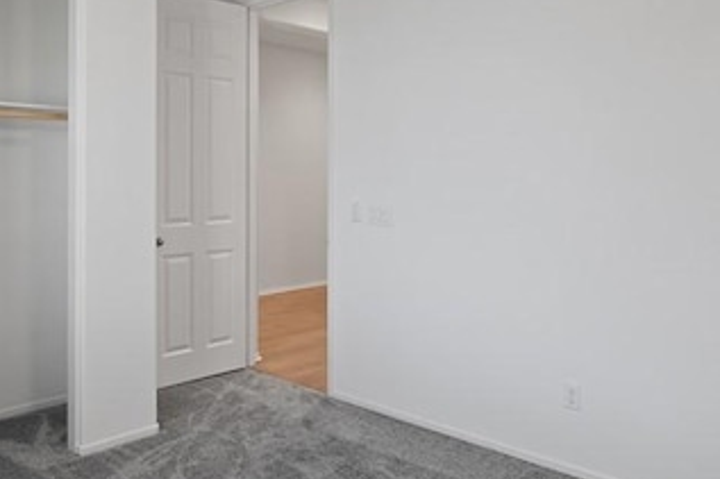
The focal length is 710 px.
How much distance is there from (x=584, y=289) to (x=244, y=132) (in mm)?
2353

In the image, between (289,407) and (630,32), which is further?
(289,407)

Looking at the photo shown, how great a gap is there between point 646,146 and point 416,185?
1.12 metres

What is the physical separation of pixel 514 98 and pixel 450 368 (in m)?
1.35

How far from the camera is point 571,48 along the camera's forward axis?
315cm

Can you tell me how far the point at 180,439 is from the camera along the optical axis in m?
3.46

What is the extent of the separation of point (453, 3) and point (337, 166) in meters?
1.10

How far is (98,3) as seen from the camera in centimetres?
309

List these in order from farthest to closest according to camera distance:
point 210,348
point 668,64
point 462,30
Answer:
point 210,348
point 462,30
point 668,64

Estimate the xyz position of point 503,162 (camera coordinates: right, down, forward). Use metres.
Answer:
(0.65, -0.37, 3.40)

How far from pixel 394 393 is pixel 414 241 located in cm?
82

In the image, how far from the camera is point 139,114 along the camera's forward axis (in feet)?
10.9

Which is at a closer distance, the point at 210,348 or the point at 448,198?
the point at 448,198

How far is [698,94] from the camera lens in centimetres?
285

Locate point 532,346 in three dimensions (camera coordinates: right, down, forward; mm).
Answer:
(752, 462, 3393)

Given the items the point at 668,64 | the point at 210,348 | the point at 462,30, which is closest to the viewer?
the point at 668,64

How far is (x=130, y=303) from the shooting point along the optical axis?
338 centimetres

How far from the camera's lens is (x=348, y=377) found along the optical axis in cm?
412

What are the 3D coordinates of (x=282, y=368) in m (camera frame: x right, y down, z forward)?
(-0.52, 0.83, 4.73)

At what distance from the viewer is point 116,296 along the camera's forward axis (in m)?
3.32

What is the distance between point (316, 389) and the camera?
4345 millimetres

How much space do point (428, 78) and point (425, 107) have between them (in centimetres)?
15

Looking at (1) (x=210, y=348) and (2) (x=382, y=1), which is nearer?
(2) (x=382, y=1)
